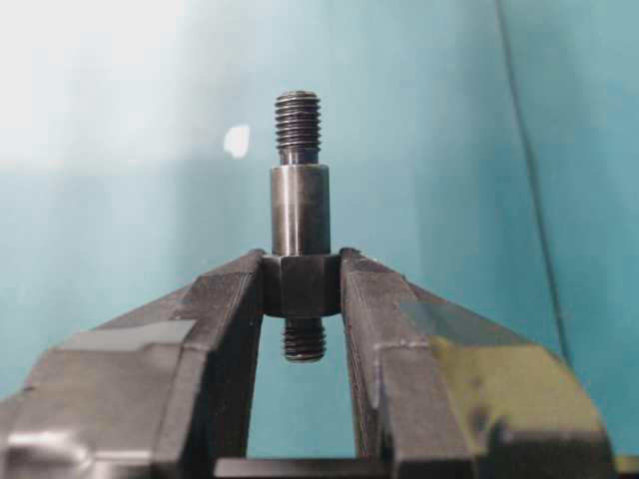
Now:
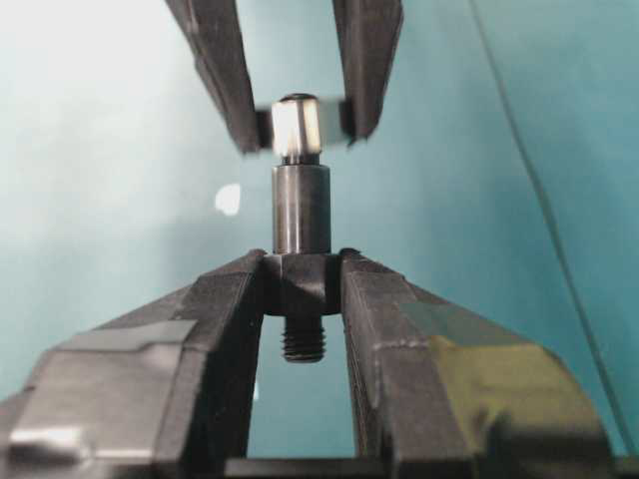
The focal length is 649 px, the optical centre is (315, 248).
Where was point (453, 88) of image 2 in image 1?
[461, 44]
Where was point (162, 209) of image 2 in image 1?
[173, 147]
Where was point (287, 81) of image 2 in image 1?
[299, 22]
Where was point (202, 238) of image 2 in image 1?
[210, 179]
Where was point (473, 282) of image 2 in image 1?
[459, 243]
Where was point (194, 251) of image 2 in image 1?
[202, 193]
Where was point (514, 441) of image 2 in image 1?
on the gripper
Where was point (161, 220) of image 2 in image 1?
[171, 158]
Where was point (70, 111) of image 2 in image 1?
[82, 35]
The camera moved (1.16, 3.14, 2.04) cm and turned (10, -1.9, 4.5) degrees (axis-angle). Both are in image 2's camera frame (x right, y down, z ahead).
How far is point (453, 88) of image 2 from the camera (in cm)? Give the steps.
Match in image 1: (461, 44)
Lens distortion: small
Without the rotation = (461, 44) rotated by (-10, 1.9, -4.5) degrees = (466, 151)
Shift in y = 151 - 88 = 63 px
Pixels from centre = 151 - 248 = -97 px
Depth = (focal length · move down - pixels from centre · move ahead) / shift = (649 · 3.14 - (-97) · 2.04) / 63 = (2037.86 - (-197.88)) / 63 = 2235.74 / 63 = 35.5 cm
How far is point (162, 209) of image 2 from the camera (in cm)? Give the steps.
Match in image 1: (173, 147)
Lens distortion: small
Without the rotation = (173, 147) rotated by (-10, 1.9, -4.5) degrees = (194, 272)
Shift in y = 272 - 209 = 63 px
Pixels from centre = 272 - 248 = 24 px
Depth = (focal length · move down - pixels from centre · move ahead) / shift = (649 · 3.14 - 24 · 2.04) / 63 = (2037.86 - 48.96) / 63 = 1988.9 / 63 = 31.6 cm
